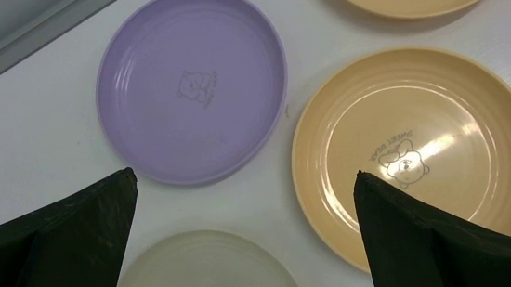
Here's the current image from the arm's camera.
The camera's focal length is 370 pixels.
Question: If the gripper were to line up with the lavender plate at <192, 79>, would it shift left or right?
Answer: Left, judging by the image.

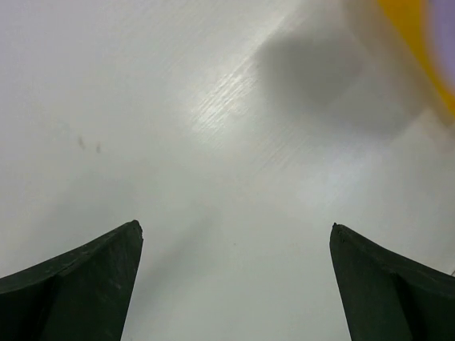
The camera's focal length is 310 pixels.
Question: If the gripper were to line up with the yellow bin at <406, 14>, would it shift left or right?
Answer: Right, judging by the image.

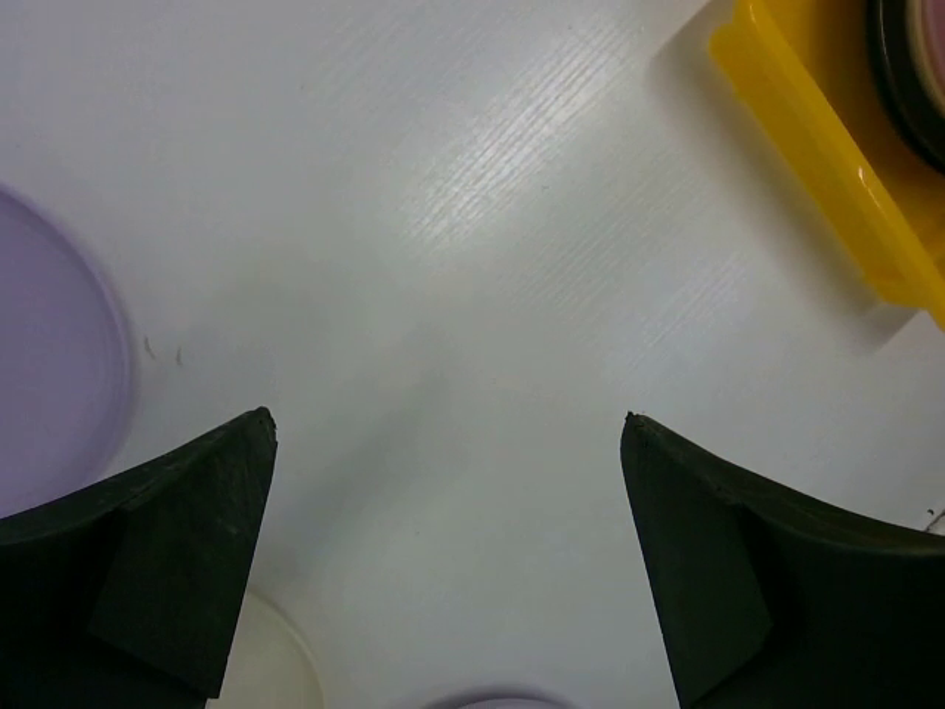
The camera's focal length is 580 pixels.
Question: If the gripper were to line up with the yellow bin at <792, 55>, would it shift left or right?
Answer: Right, judging by the image.

